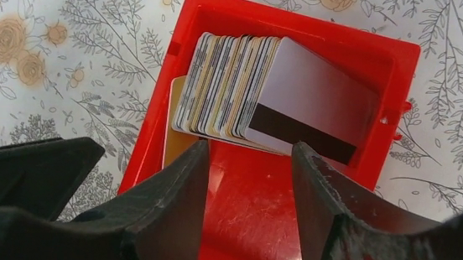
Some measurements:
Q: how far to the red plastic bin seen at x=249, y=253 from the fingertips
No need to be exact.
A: 13 centimeters
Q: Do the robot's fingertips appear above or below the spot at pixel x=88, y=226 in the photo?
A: above
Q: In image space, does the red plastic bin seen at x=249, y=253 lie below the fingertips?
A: yes
